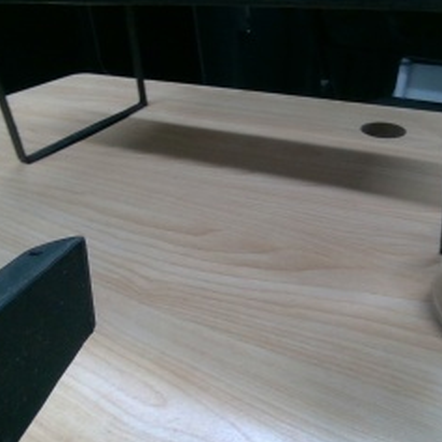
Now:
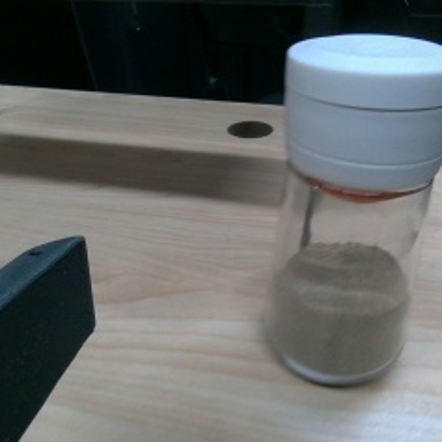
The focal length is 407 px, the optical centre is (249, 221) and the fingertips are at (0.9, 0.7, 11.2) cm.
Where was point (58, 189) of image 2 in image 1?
[212, 171]
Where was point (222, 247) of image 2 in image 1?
[370, 233]
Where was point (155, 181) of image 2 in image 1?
[299, 171]
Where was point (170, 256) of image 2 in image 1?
[325, 236]
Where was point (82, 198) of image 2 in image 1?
[236, 181]
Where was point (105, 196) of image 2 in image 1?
[256, 181]
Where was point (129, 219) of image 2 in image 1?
[282, 201]
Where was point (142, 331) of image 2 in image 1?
[311, 295]
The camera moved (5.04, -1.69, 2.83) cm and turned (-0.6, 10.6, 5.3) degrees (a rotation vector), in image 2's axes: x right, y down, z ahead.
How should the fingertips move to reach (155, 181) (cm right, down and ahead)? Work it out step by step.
Same point in image 1: (299, 171)
Lens distortion: small
With the camera's turn undone = (299, 171) rotated by (0.6, -10.6, -5.3) degrees = (219, 166)
Disparity in x = 219 - 155 = 64 px
Pixels from centre = 219 - 249 = -30 px
Depth = (focal length * move right - pixels from centre * move ahead) / disparity = (407 * 5.04 - (-30) * 2.83) / 64 = (2051.28 - (-84.9)) / 64 = 2136.18 / 64 = 33.4 cm
Right of the camera = (x - centre x) * depth / focal length = (155 - 249) * 33.4 / 407 = -7.7 cm
Down from the camera = (y - centre y) * depth / focal length = (181 - 221) * 33.4 / 407 = -3.3 cm
From the fingertips = (right, down, depth) - fingertips = (-7.7, -3.3, 33.4) - (0.9, 0.7, 11.2) = (-8.6, -4.0, 22.2) cm
Between the fingers? no
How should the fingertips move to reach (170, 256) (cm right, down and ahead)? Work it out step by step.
Same point in image 1: (325, 236)
Lens distortion: small
With the camera's turn undone = (325, 236) rotated by (0.6, -10.6, -5.3) degrees = (250, 228)
Disparity in x = 250 - 170 = 80 px
Pixels from centre = 250 - 249 = 1 px
Depth = (focal length * move right - pixels from centre * move ahead) / disparity = (407 * 5.04 - 1 * 2.83) / 80 = (2051.28 - 2.83) / 80 = 2048.45 / 80 = 25.6 cm
Right of the camera = (x - centre x) * depth / focal length = (170 - 249) * 25.6 / 407 = -5.0 cm
Down from the camera = (y - centre y) * depth / focal length = (256 - 221) * 25.6 / 407 = 2.2 cm
From the fingertips = (right, down, depth) - fingertips = (-5.0, 2.2, 25.6) - (0.9, 0.7, 11.2) = (-5.9, 1.5, 14.4) cm
Between the fingers? no
